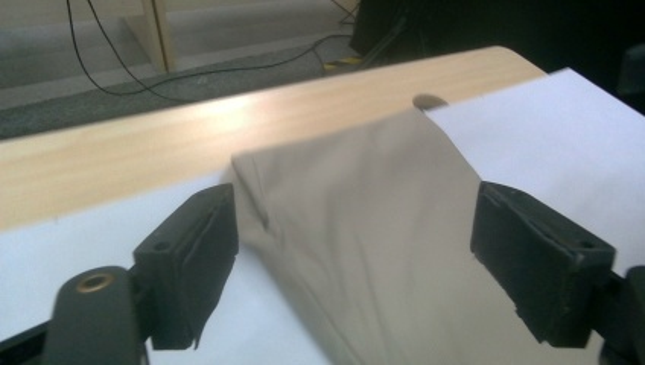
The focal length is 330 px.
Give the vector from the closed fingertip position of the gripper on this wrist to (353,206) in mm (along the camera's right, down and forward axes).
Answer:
(13, 9, 127)

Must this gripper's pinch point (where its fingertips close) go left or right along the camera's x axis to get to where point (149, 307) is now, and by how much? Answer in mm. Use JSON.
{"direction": "left", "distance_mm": 43}

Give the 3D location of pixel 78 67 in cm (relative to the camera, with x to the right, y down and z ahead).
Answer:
(-93.4, -44.0, 125.0)

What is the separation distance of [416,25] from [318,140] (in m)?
1.26

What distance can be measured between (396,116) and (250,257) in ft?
0.66

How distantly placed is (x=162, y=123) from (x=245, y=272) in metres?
0.17

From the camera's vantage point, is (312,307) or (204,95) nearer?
(312,307)

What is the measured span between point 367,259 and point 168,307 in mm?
165

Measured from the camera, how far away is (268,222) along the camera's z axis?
0.22m

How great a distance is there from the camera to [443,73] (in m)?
0.43

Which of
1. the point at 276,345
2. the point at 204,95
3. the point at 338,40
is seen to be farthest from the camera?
the point at 338,40

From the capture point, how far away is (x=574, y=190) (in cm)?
29.7

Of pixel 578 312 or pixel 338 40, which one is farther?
pixel 338 40

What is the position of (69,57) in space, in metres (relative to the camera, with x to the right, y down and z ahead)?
(-0.988, -0.490, 1.275)

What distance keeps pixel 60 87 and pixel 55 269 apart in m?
1.33

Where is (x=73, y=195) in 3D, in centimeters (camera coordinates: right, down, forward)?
(-17.5, 0.9, 23.0)

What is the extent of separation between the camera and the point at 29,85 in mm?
1148

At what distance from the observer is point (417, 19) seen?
1303 mm

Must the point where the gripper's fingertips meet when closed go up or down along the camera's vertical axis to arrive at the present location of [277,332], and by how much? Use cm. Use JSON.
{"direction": "down", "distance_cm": 7.4}

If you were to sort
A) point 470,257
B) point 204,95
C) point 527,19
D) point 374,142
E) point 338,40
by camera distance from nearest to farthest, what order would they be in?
point 470,257 < point 374,142 < point 527,19 < point 204,95 < point 338,40

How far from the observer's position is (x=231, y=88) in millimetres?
1360

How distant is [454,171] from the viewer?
285 mm

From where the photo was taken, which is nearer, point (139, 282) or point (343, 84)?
point (139, 282)

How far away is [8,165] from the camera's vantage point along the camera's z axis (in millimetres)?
235

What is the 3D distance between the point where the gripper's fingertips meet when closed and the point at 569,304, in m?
0.07

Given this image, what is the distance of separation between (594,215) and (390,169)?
183 millimetres

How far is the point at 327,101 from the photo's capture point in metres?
0.35
